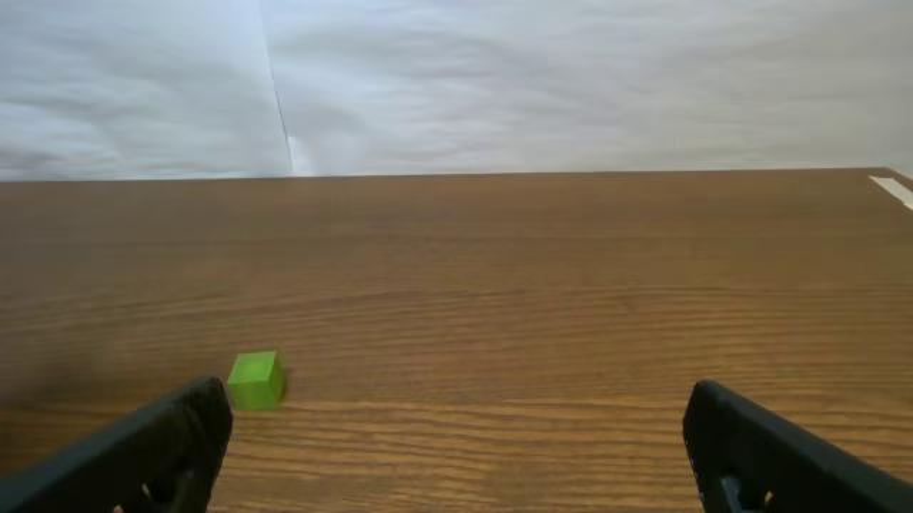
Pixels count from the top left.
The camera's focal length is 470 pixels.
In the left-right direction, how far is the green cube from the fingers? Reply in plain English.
Relative to the jaws, the side-to-side position of the green cube is 128 mm to the left.
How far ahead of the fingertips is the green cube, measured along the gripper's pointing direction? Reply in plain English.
In the pointing direction, the distance still to close between the jaws and the green cube is 151 mm.
